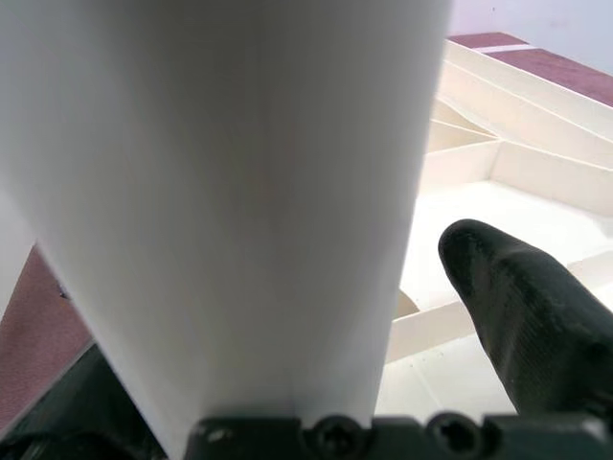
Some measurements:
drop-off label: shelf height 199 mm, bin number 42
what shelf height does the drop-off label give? the label gives a shelf height of 199 mm.
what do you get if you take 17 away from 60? 60 minus 17 is 43.
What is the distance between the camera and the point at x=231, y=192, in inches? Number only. 1.8
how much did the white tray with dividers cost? can't tell from the photo
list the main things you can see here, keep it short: big pale smooth object, divided white tray, black gripper, reddish-purple carpet
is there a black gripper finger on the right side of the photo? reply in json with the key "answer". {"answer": "yes"}
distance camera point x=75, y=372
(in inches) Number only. 2.6
